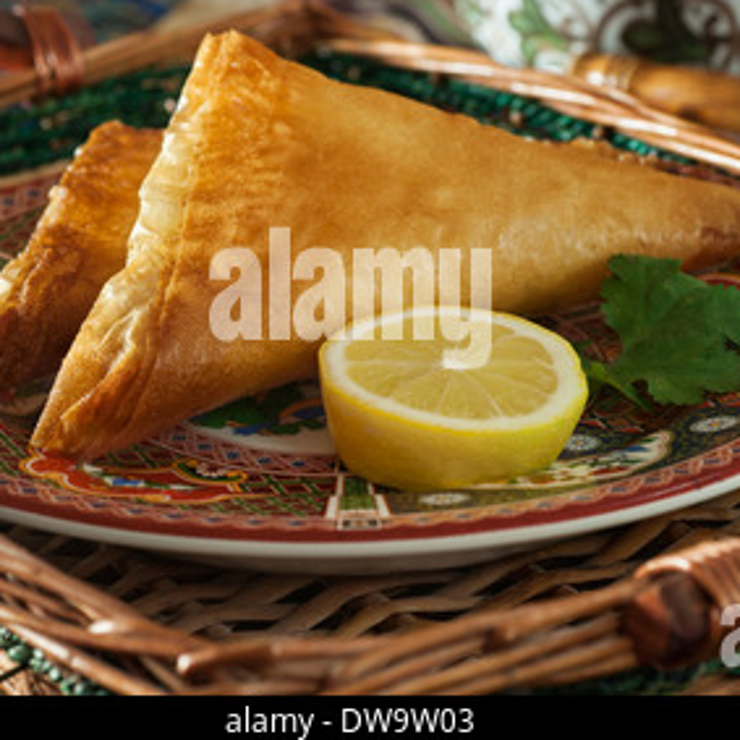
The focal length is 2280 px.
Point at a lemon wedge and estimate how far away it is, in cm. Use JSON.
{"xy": [451, 396], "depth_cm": 50.7}
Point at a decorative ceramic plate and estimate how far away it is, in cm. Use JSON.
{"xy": [286, 437], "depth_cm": 53.4}
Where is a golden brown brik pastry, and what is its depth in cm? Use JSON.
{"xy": [346, 205], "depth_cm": 54.7}
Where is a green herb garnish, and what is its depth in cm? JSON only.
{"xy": [675, 333], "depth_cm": 54.5}
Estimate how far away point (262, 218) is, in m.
0.54
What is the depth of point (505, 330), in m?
0.53
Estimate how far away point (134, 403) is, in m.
0.52
